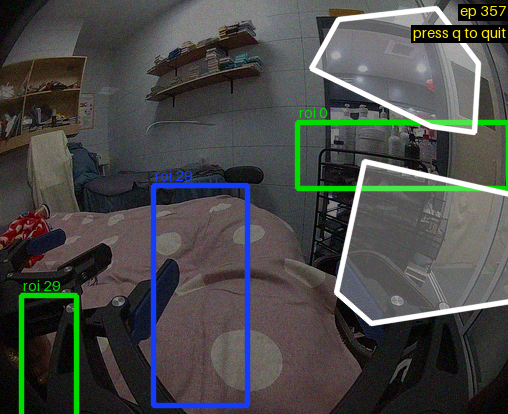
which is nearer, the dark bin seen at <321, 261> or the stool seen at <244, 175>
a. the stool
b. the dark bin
b.
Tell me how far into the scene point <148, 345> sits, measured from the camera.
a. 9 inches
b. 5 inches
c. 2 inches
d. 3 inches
b.
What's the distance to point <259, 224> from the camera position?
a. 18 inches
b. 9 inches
a.
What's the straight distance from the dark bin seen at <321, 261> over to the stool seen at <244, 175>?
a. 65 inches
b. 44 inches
b.
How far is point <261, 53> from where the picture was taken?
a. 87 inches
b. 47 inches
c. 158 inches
b.
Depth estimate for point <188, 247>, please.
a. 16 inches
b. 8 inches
a.
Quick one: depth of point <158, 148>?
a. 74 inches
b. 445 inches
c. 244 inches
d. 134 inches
a.
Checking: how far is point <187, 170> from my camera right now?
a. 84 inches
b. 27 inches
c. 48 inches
c.
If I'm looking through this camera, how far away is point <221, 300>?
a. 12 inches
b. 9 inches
b.
